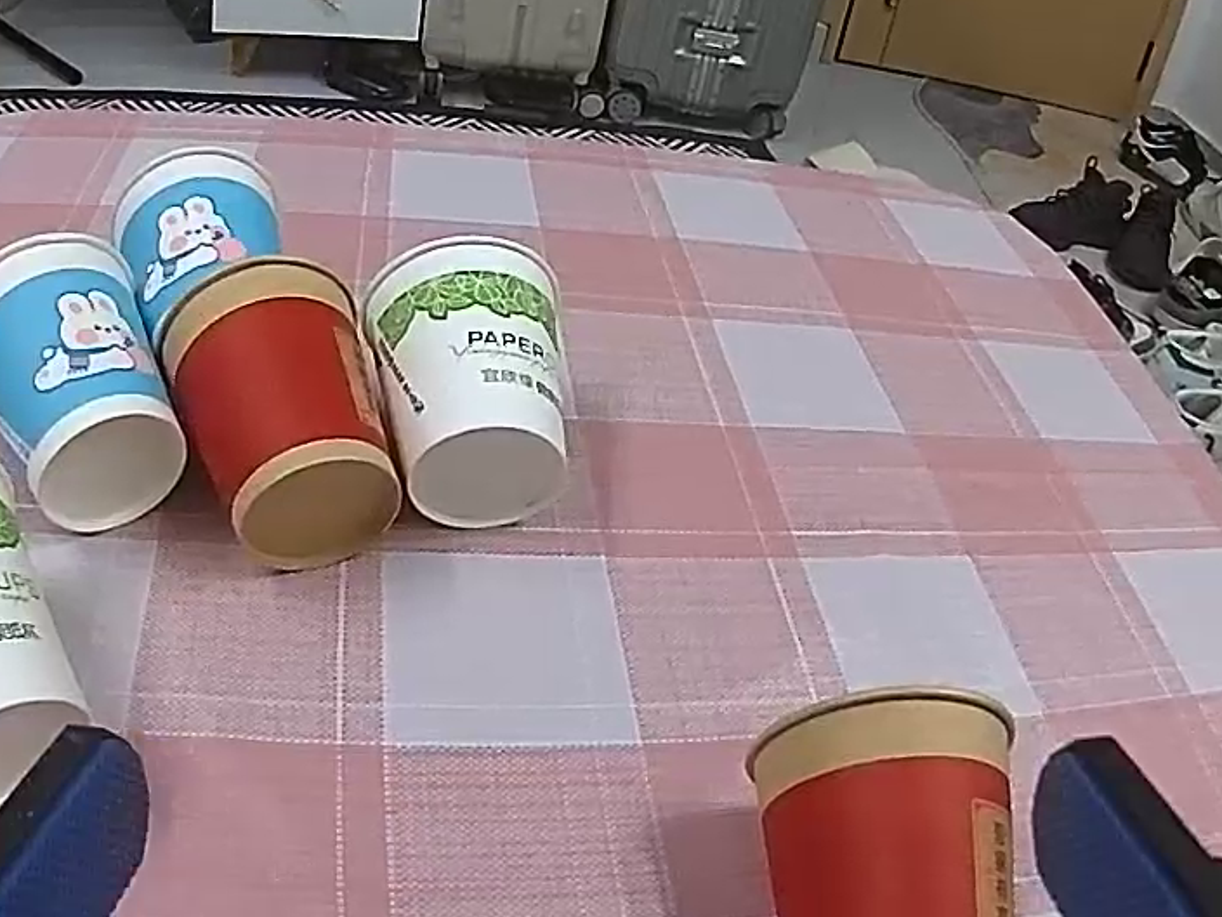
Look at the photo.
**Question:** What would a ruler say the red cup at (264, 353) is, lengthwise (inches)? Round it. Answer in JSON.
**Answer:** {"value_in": 4}

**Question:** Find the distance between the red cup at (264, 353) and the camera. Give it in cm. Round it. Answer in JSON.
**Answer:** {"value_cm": 33}

